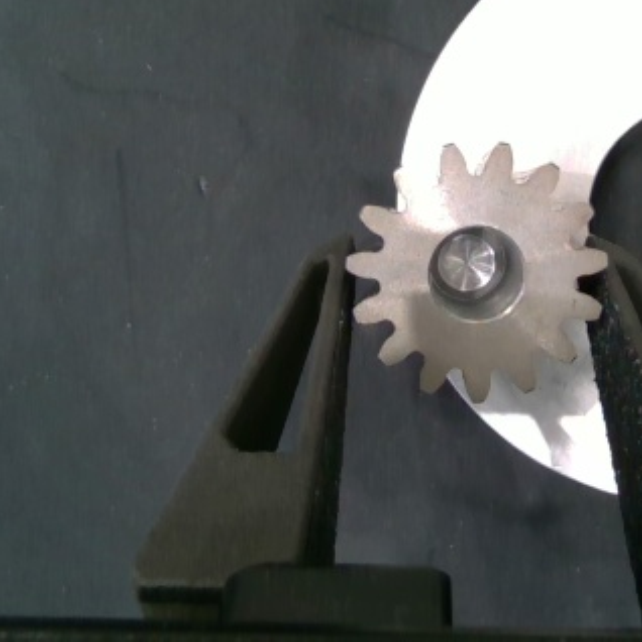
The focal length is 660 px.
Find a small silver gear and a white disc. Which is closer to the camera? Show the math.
Small silver gear: at (477, 267), depth ≈ 11.6 cm
White disc: at (584, 47), depth ≈ 14.9 cm
Depths: 11.6 < 14.9
Closer: small silver gear
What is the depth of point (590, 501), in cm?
16.7
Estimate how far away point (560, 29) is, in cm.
14.9
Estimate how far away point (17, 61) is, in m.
0.161
